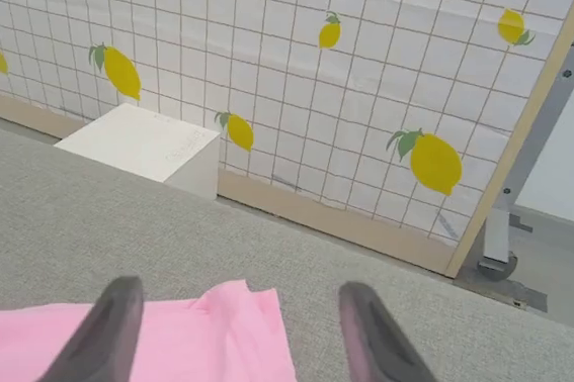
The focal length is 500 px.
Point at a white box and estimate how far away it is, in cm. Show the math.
Position in the image: (143, 151)
Edges: (89, 123), (218, 167)
Span in pixels = sqrt((218 - 89)**2 + (167 - 123)**2) = 136 px
Actual span ~ 25.1 cm
Depth = focal length * actual span / span in pixels = 500 * 25.1 / 136 = 92.3 cm
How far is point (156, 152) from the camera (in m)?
0.868
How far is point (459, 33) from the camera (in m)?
0.661
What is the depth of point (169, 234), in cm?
35.6
